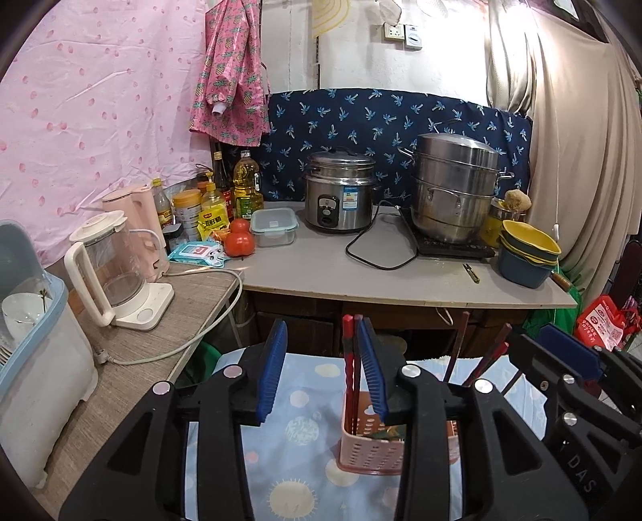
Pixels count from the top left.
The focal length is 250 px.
Comparing how far the rice cooker seen at x=341, y=196 and the steel steamer pot seen at x=458, y=188 are from the camera, the nearer is the steel steamer pot.
Comparing how far the blue dotted cloth seen at x=297, y=425 and the grey counter seen at x=401, y=281 are from the camera, the nearer is the blue dotted cloth.
Comparing how far the surface at x=312, y=469 and the pink slotted utensil basket seen at x=373, y=445 are from the camera, the nearer is the pink slotted utensil basket seen at x=373, y=445.
Comparing how far the surface at x=399, y=146 and the surface at x=315, y=285 are from the camera, the nearer is the surface at x=315, y=285.
Comparing how far the surface at x=483, y=385 and the surface at x=237, y=86 are from the camera, the nearer is the surface at x=483, y=385.
